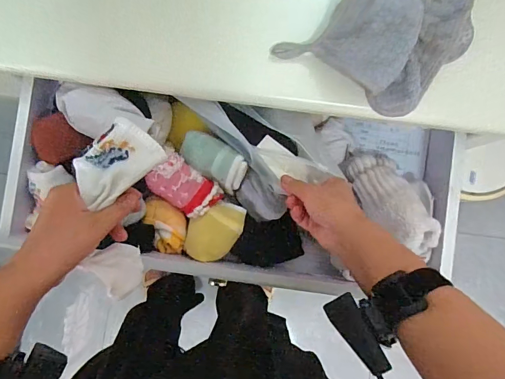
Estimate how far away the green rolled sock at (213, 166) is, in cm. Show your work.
Edge pixels: (184, 137), (243, 179)
Actual span ≈ 9.2 cm
Span in pixels = √((243 - 184)² + (179 - 137)²) = 72 px
Focal length ≈ 380 px
Distance = focal length · actual span / span in pixels = 380 · 9.2 / 72 = 48.6 cm
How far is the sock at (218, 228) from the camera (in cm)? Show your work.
Edge pixels: (186, 232), (243, 231)
Actual span ≈ 7.3 cm
Span in pixels = √((243 - 186)² + (232 - 231)²) = 57 px
Distance = focal length · actual span / span in pixels = 380 · 7.3 / 57 = 48.7 cm
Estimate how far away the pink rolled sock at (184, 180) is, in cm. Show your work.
Edge pixels: (156, 166), (209, 208)
Actual span ≈ 8.7 cm
Span in pixels = √((209 - 156)² + (208 - 166)²) = 68 px
Distance = focal length · actual span / span in pixels = 380 · 8.7 / 68 = 48.6 cm
